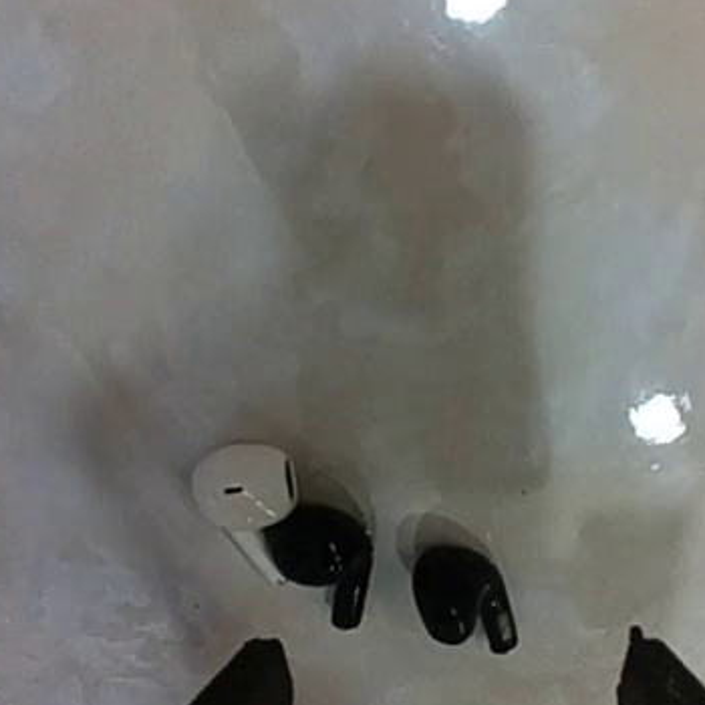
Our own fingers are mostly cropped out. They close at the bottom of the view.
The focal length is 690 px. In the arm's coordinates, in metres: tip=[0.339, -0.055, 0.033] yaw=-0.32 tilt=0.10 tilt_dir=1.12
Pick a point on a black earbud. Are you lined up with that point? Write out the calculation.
Black earbud: at (460, 589)
Going straight down, the gripper lands at: (452, 564)
Error right in the image ~ 0.001 m
Error up in the image ~ -0.004 m
Image right, in the arm's axes = (cos(yaw), sin(yaw)) = (cos(-0.32), sin(-0.32)) = (0.949, -0.315)
Image up, in the arm's axes = (-sin(yaw), cos(yaw)) = (0.315, 0.949)
Move = error right * image right + error up * image up = 0.001 * (0.949, -0.315) + (-0.004) * (0.315, 0.949) = (0.000, -0.004) m
Goal = tip + move = (0.339, -0.055) + (0.000, -0.004) = (0.339, -0.059) m
Length of the move = sqrt(0.000**2 + (-0.004)**2) = 0.004 m
Lined up (within 0.02 m)? 0.004 < 0.02, so yes
